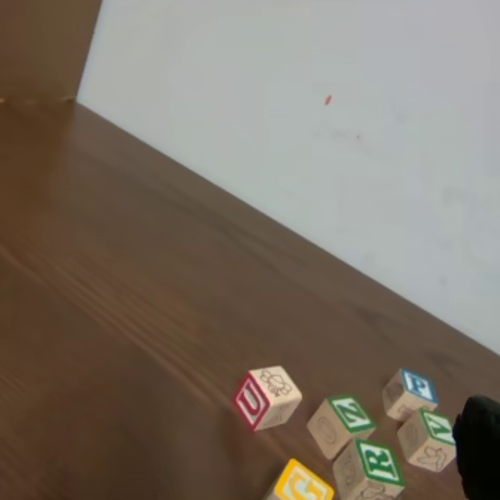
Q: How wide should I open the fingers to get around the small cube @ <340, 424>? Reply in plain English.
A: Approximately 4.0 cm.
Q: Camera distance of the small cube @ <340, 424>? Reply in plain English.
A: Looks like 32.7 cm.
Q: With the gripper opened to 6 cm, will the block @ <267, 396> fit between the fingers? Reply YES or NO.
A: YES
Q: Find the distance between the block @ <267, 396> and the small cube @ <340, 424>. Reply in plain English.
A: They're about 5.6 cm apart.
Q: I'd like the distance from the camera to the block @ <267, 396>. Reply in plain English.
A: 31.7 cm.
